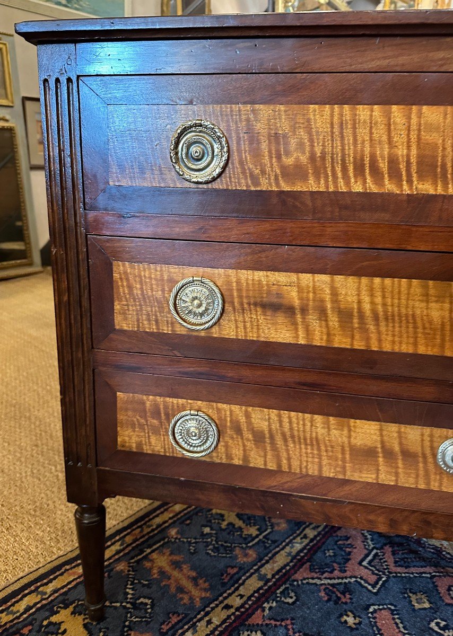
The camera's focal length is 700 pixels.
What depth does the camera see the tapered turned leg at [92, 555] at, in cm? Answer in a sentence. The tapered turned leg at [92, 555] appears at a camera distance of 105.3cm.
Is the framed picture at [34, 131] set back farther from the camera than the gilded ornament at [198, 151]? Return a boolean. True
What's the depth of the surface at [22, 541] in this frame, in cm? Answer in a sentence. The camera sees the surface at [22, 541] at a depth of 126.0cm.
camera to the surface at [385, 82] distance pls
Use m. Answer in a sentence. Relative to the camera, the surface at [385, 82] sits at a depth of 0.828m.
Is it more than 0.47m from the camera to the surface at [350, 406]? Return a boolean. True
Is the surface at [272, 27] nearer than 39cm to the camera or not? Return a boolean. False
